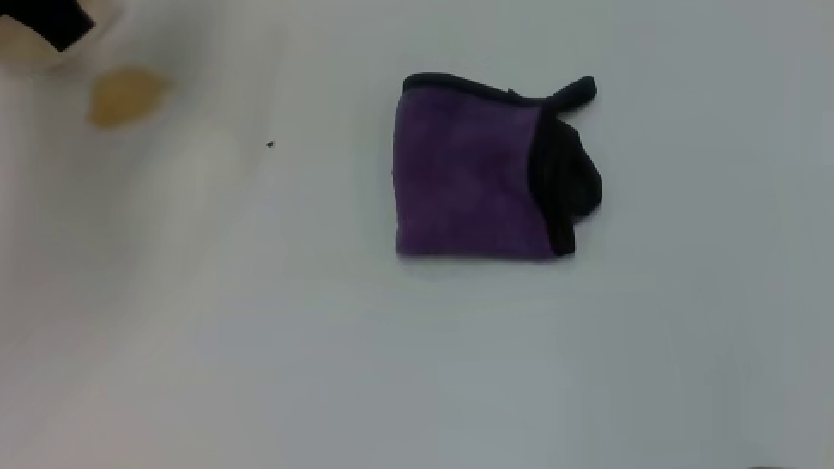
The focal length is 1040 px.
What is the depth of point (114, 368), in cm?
51.6
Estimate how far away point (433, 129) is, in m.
0.578
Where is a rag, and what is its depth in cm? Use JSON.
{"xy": [488, 169], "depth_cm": 56.9}
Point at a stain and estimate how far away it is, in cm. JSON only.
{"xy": [129, 98], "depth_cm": 60.6}
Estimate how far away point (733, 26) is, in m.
0.654
